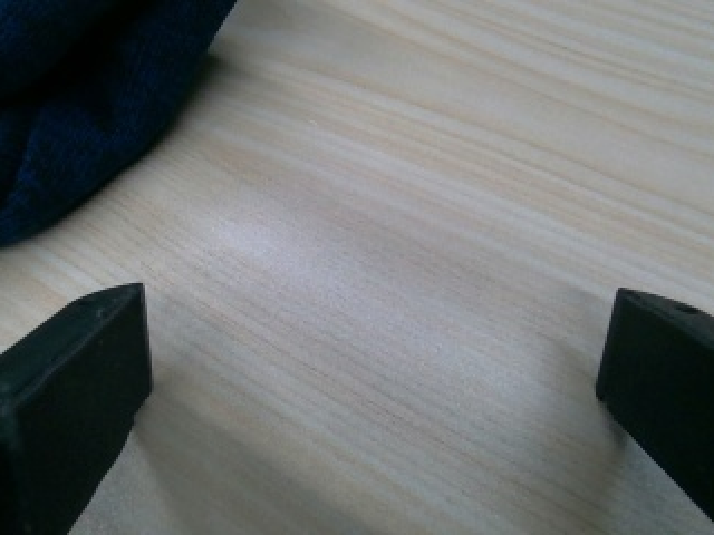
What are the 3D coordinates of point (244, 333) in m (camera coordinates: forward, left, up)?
(0.103, 0.024, -0.014)

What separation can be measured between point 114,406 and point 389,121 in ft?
0.321

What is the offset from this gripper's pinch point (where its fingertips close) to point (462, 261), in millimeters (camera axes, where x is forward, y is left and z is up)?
(1, -23, 8)

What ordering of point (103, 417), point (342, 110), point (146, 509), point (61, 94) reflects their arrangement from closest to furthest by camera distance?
point (103, 417) → point (146, 509) → point (61, 94) → point (342, 110)

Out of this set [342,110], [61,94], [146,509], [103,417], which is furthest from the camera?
[342,110]

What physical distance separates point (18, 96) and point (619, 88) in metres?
0.156

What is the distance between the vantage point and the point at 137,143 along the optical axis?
0.118 m

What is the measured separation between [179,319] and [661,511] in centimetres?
10.1

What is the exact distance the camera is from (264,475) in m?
0.091

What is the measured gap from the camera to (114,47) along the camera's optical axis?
0.112 metres

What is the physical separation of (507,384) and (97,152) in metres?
0.107

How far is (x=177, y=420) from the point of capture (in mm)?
94

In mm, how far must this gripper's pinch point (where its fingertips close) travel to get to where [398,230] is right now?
18

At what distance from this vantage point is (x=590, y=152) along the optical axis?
0.428 ft

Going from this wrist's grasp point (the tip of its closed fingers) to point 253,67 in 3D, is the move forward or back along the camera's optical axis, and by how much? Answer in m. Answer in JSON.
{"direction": "forward", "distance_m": 0.027}

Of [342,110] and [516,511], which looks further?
[342,110]

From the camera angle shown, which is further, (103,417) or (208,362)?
(208,362)

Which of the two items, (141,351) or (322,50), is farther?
(322,50)

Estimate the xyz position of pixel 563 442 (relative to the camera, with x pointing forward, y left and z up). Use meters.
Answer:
(0.097, -0.040, -0.034)

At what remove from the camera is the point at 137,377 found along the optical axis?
77 millimetres

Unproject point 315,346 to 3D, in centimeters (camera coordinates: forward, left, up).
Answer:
(10.3, 0.9, -1.7)

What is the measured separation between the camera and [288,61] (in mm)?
141

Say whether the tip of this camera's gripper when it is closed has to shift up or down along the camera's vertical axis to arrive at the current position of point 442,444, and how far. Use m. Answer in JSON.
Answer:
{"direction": "down", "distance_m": 0.028}

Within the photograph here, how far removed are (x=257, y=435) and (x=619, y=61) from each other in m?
0.145

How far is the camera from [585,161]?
0.129m

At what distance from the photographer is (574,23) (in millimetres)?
155

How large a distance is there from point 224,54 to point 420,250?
0.085 m
